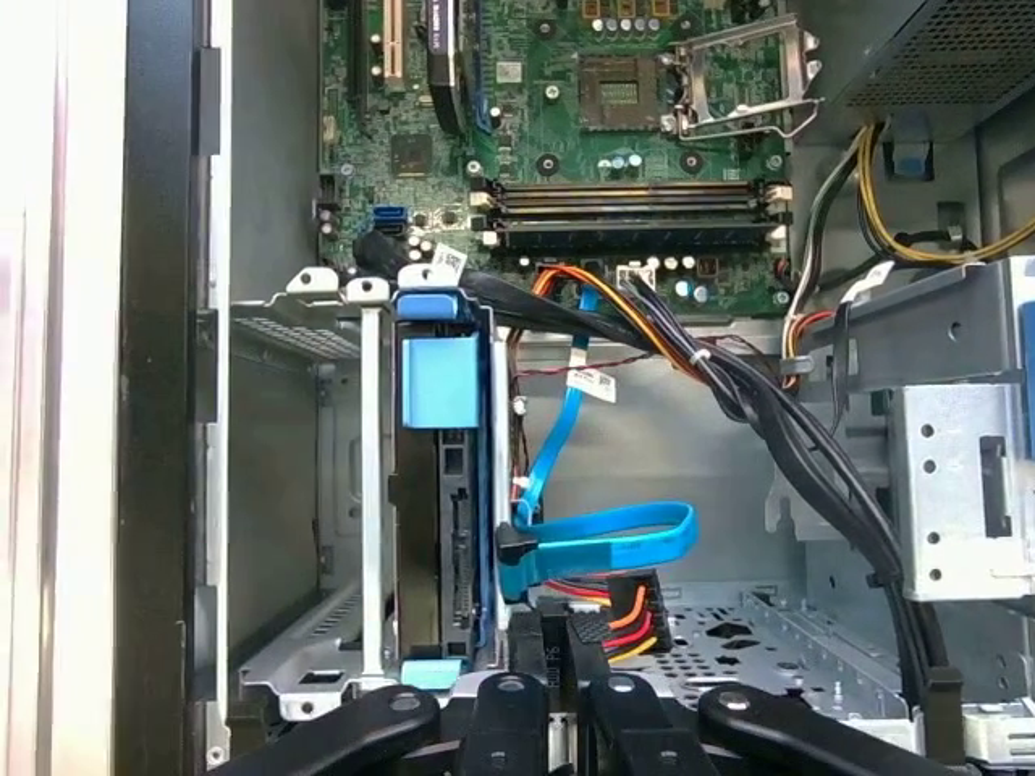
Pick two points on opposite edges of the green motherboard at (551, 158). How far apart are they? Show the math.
Real size ≈ 24.2 cm
Edge pixels: (322, 158), (785, 158)
Size in the image = 785 - 322 = 463 px
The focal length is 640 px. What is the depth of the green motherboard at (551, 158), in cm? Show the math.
Distance from the camera = focal length * real size / size in the image = 640 * 24.2 / 463 = 33.5 cm
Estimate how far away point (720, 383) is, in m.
0.27
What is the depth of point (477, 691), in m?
0.11
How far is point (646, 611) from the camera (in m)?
0.19
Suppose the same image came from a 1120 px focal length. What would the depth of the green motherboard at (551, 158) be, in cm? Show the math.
Distance from the camera = focal length * real size / size in the image = 1120 * 24.2 / 463 = 58.5 cm
